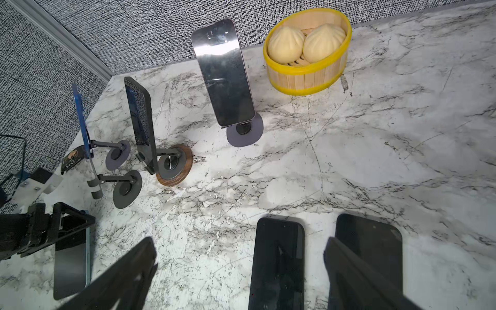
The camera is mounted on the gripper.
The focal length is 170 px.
[INFO] the black phone at (138, 96) from fingertips, gripper axes: left: 0.157 m; up: 0.039 m; forward: 0.204 m
